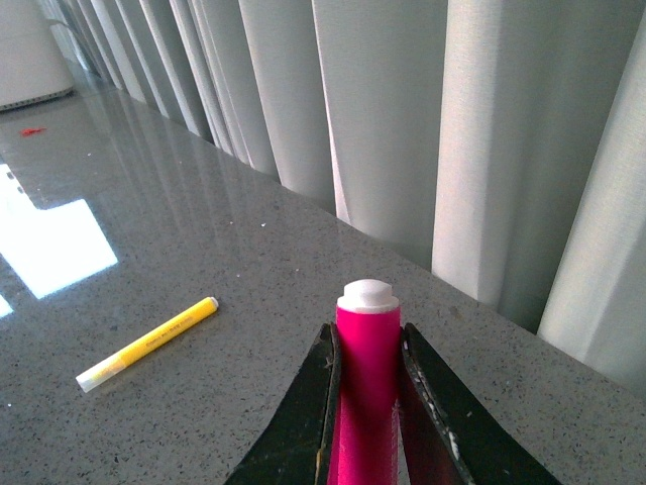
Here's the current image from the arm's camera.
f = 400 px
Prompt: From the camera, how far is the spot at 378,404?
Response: 0.090 metres

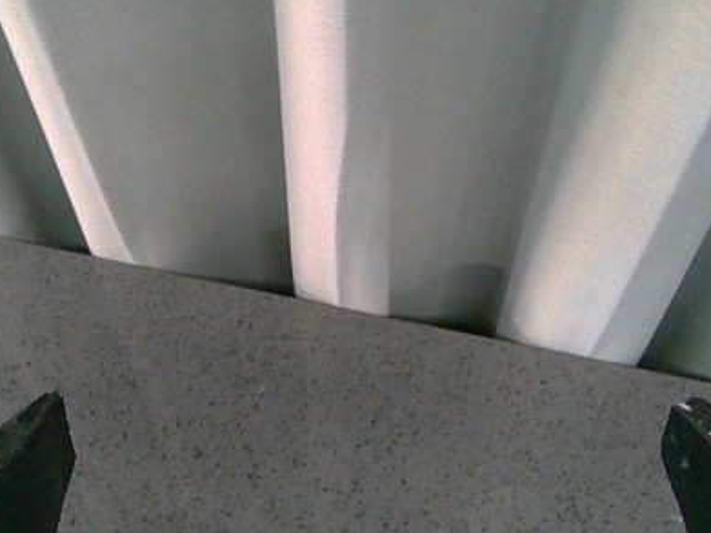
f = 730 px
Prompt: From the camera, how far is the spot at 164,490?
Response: 0.330 metres

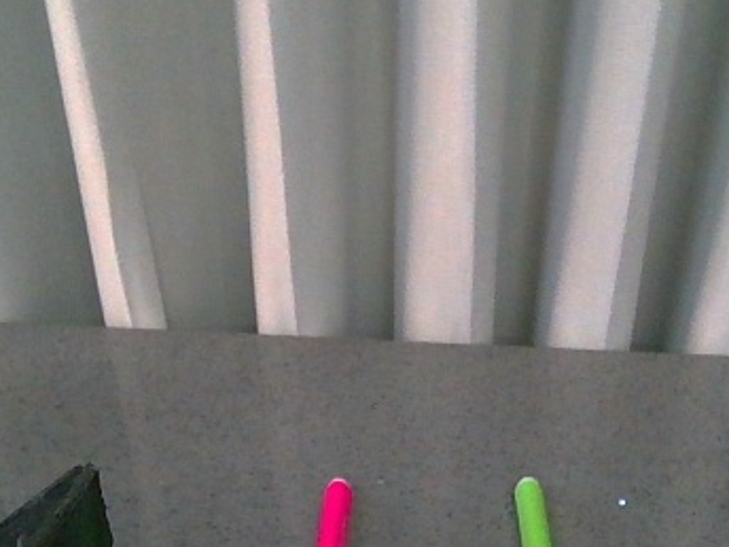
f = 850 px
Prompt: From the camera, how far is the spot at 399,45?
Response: 0.566 metres

